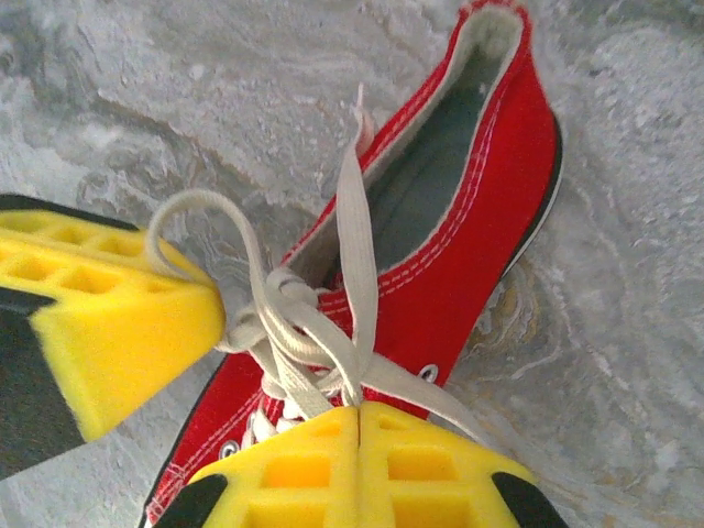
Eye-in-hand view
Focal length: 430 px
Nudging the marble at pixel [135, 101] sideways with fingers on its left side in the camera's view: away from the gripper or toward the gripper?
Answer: Toward the gripper
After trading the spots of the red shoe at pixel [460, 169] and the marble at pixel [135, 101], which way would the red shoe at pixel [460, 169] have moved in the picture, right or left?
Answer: Left
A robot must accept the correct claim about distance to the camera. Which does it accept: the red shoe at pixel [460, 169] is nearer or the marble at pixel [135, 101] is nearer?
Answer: The red shoe is nearer
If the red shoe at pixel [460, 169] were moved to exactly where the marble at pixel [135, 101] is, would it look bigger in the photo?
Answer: No
